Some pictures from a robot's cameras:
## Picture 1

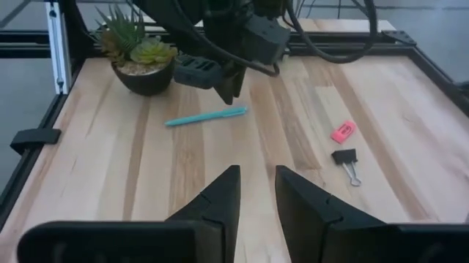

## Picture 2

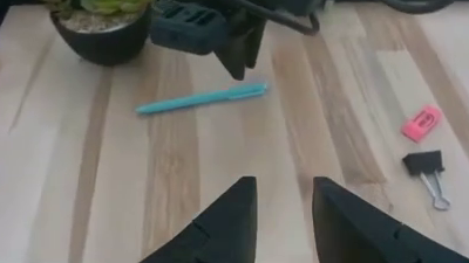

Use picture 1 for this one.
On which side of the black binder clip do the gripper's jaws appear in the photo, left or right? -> Left.
